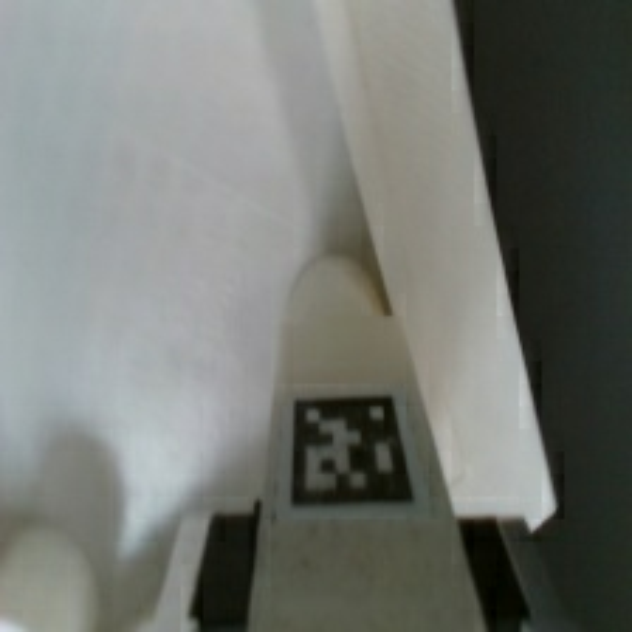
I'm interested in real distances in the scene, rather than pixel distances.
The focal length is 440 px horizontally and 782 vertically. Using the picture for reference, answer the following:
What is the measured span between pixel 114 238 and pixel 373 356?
8.6cm

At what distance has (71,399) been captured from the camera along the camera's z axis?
14.5cm

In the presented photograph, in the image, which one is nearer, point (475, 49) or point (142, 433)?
point (475, 49)

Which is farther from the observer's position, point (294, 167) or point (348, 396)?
point (294, 167)

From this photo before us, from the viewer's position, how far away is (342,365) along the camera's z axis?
0.089m

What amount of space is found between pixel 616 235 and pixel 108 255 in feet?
0.511

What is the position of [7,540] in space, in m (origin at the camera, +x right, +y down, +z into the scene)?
(-0.104, 0.043, 0.147)

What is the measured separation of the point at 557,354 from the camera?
14.6 cm

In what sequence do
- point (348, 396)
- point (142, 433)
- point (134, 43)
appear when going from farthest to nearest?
1. point (142, 433)
2. point (134, 43)
3. point (348, 396)

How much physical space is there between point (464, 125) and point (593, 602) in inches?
5.04

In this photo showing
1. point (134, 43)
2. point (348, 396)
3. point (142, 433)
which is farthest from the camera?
point (142, 433)

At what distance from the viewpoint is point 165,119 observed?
127 millimetres

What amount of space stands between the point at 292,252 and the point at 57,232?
7.0 cm

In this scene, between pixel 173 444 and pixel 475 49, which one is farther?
pixel 173 444

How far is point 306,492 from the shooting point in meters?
0.069

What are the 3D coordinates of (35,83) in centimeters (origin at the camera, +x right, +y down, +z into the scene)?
(-7.9, -3.6, 12.4)

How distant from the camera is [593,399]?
0.491ft

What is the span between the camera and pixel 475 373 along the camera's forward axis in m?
0.116

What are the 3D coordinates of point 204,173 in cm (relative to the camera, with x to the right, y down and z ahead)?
(-3.4, -2.3, 13.0)

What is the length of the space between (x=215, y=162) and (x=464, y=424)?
8.1 centimetres

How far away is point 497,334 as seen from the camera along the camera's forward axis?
0.373ft

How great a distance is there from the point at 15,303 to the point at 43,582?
0.052 meters

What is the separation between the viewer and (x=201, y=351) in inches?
5.60
